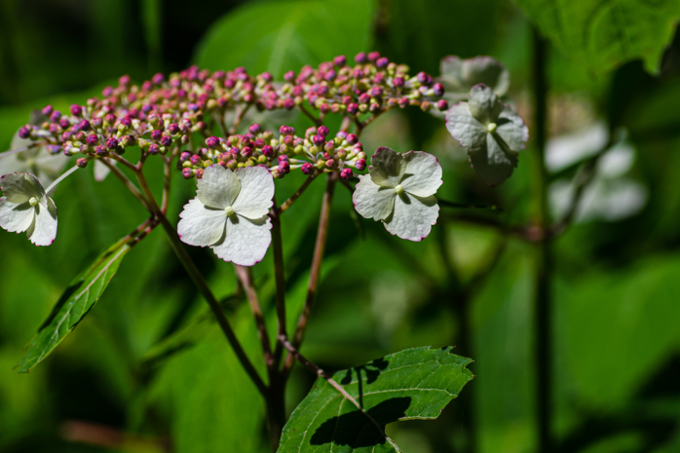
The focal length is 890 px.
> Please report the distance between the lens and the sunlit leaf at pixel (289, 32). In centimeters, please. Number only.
22.6
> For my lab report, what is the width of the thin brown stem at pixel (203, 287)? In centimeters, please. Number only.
0.2
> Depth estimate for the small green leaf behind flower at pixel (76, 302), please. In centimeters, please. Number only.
16.3
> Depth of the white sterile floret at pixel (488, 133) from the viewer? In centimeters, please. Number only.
17.4
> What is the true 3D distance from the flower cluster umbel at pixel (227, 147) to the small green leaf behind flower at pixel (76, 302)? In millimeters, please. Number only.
40
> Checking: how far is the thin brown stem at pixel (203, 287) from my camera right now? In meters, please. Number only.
0.169
